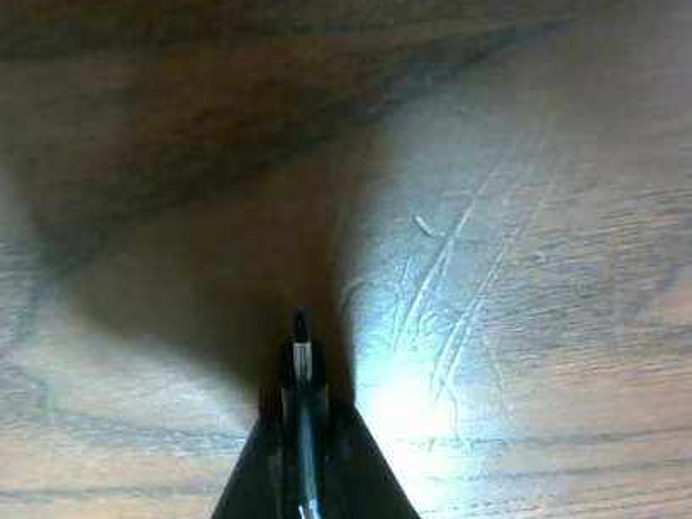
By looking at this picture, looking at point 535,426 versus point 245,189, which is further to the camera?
point 535,426

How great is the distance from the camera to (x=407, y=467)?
10.5 centimetres

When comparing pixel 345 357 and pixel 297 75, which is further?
pixel 345 357

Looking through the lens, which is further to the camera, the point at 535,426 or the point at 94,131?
the point at 535,426

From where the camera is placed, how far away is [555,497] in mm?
117

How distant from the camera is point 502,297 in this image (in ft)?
0.265

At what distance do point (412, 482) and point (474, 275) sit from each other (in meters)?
0.051

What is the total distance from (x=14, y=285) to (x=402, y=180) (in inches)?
2.10

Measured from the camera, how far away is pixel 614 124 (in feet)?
0.217

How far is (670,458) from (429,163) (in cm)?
8.5

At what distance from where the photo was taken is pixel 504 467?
108 mm

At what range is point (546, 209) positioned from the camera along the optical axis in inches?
2.85

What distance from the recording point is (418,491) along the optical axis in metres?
0.110

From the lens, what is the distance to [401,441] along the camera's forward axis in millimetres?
100

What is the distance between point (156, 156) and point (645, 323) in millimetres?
75

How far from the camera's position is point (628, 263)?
0.261ft

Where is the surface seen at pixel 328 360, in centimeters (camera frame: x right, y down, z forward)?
(-0.3, 1.5, 8.5)

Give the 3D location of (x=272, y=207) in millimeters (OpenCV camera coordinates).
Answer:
(-9, -6, 68)

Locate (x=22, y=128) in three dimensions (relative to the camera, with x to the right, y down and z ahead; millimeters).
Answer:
(-36, -15, 58)

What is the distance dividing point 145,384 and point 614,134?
0.074 m

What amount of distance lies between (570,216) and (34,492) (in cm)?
10.4
